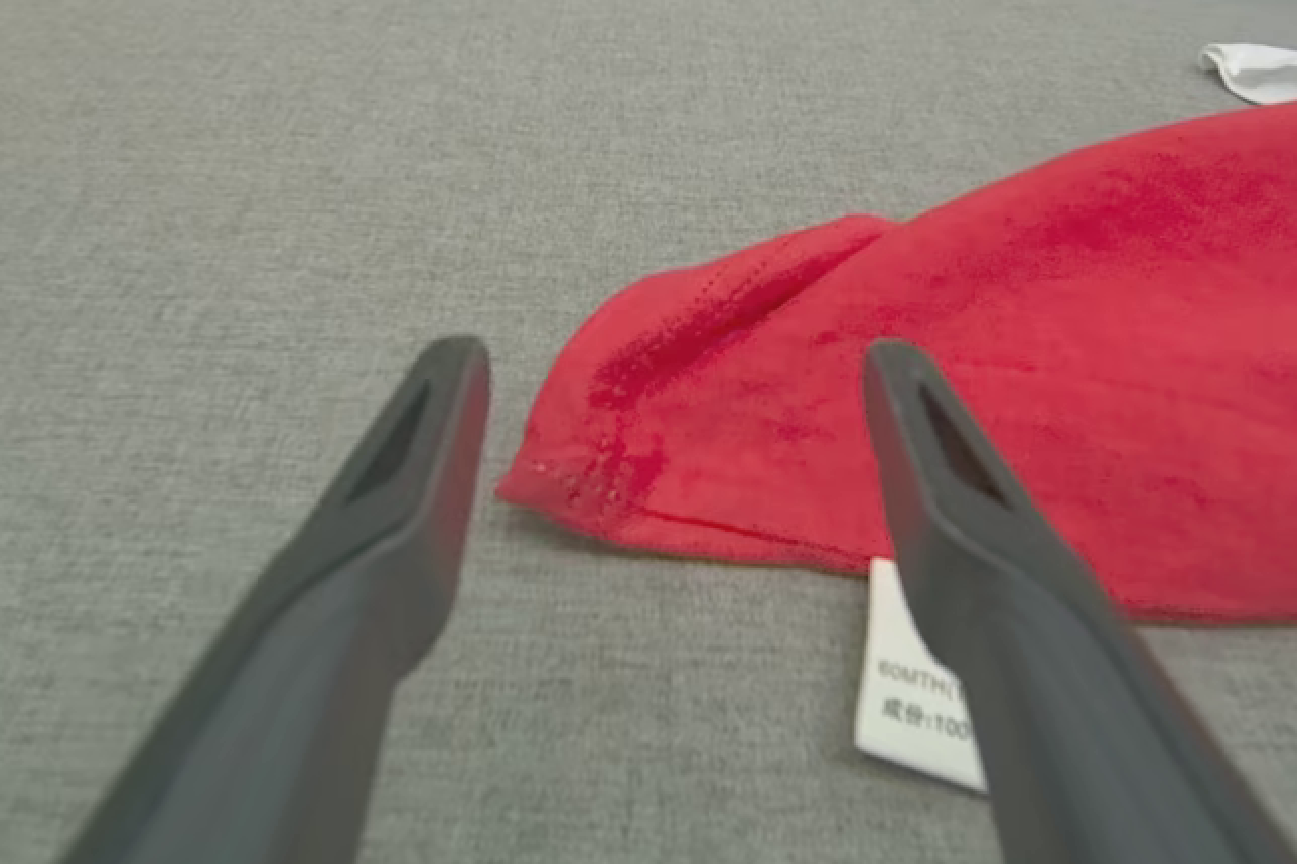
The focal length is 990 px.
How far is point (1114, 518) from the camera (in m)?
0.156
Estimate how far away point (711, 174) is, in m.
0.245
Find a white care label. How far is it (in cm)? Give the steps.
Location: (911, 720)
Edge pixels: (870, 564), (922, 773)
Span in the image = sqrt((922 - 870)**2 + (773 - 564)**2) = 215 px
True span ~ 3.1 cm
Distance = focal length * true span / span in the image = 990 * 3.1 / 215 = 14.3 cm
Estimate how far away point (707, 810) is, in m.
0.134
